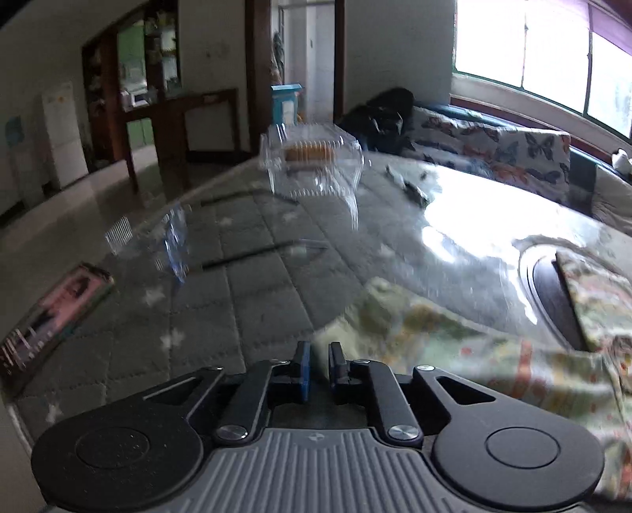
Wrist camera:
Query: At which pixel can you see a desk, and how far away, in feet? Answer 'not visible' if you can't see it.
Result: (245, 300), 0.8 ft
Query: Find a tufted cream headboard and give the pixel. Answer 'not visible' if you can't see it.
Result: not visible
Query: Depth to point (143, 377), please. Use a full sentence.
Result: Along the camera's viewing axis, point (143, 377) is 0.6 ft out.
